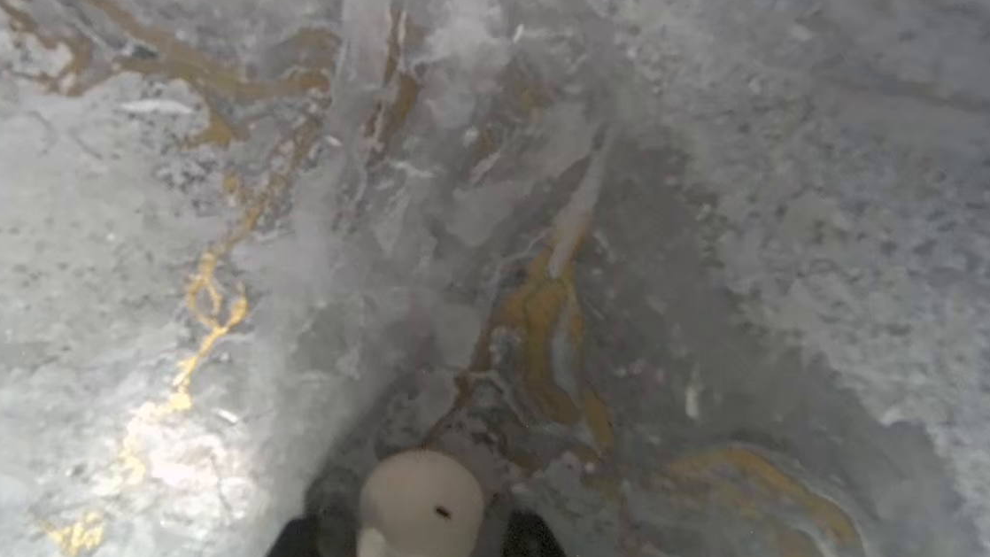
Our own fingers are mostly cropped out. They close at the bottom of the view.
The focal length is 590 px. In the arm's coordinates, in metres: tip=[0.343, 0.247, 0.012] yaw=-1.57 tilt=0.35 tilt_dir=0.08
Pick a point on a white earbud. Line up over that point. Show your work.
White earbud: pixel (422, 512)
Spot straight below the gripper: (406, 553)
Offset right in the image ~ 0.002 m
Offset up in the image ~ 0.010 m
Image right, in the arm's axes = (cos(yaw), sin(yaw)) = (cos(-1.57), sin(-1.57)) = (0.001, -1.000)
Image up, in the arm's axes = (-sin(yaw), cos(yaw)) = (1.000, 0.001)
Move = offset right * image right + offset up * image up = 0.002 * (0.001, -1.000) + 0.010 * (1.000, 0.001) = (0.010, -0.002) m
Target = tip + move = (0.343, 0.247) + (0.010, -0.002) = (0.353, 0.245) m
Length of the move = sqrt(0.010**2 + (-0.002)**2) = 0.010 m
Already lined up (within 0.02 m)? 0.010 < 0.02, so yes
